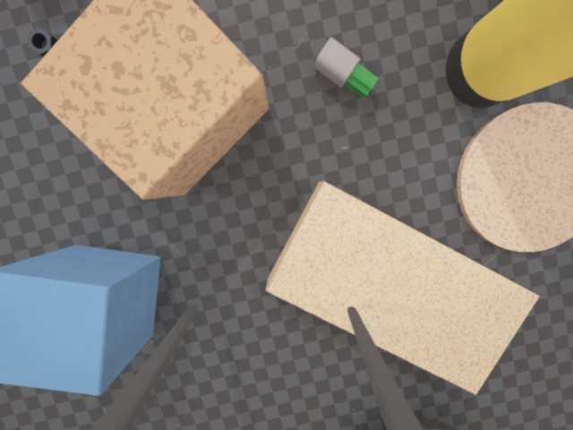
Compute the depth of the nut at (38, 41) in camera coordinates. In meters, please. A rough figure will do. approximately 0.16 m
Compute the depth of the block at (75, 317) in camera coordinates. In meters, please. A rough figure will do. approximately 0.13 m
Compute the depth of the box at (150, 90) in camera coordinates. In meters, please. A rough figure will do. approximately 0.12 m
